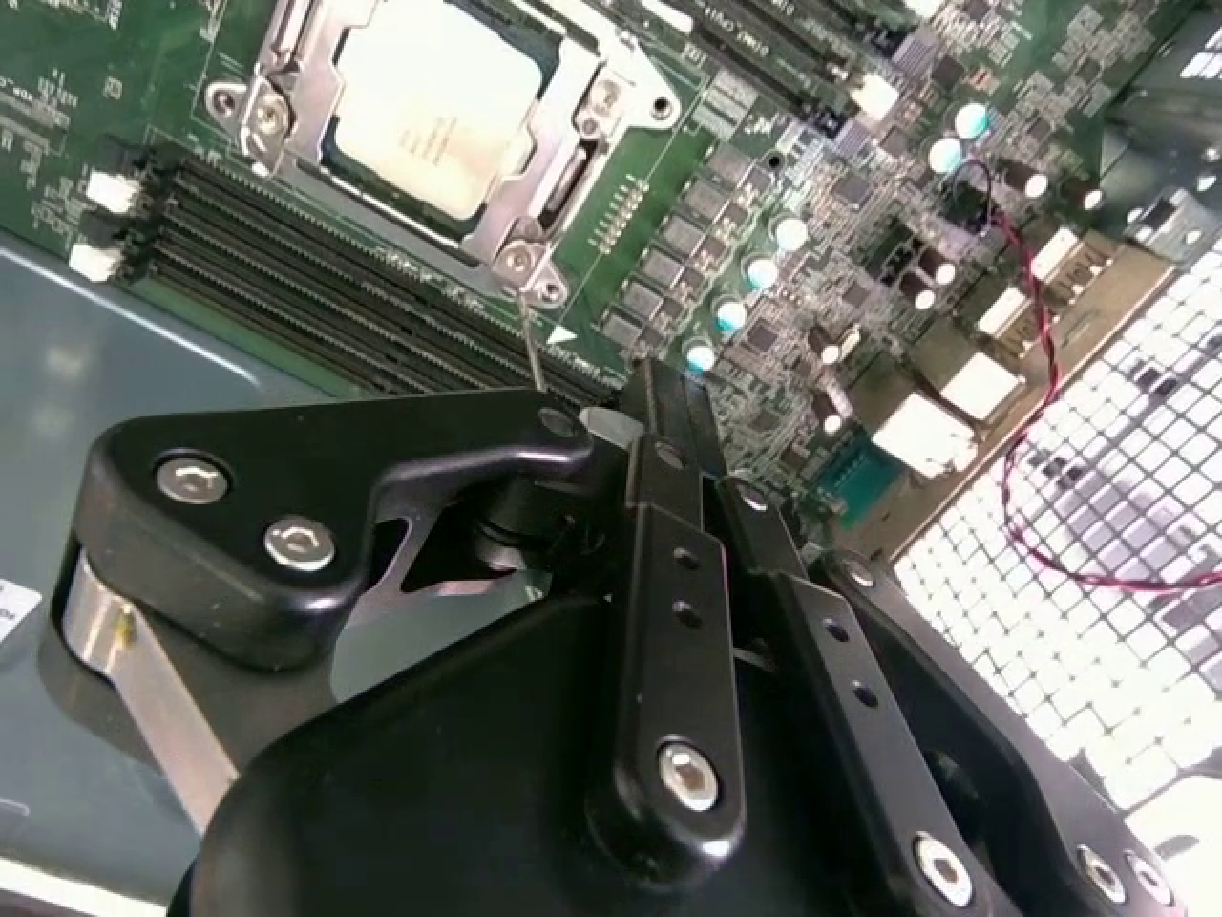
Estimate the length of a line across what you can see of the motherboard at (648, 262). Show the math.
Actual size ≈ 26.4 cm
Edges: (69, 262), (1110, 262)
Apparent size = 1110 - 69 = 1041 px
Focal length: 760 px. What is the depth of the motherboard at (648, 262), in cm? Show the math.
Depth = focal length · actual size / apparent size = 760 · 26.4 / 1041 = 19.3 cm
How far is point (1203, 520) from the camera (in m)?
0.139
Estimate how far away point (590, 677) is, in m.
0.077
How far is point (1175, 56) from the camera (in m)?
0.175
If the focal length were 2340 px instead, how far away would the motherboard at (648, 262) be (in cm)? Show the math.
Depth = focal length · actual size / apparent size = 2340 · 26.4 / 1041 = 59.3 cm
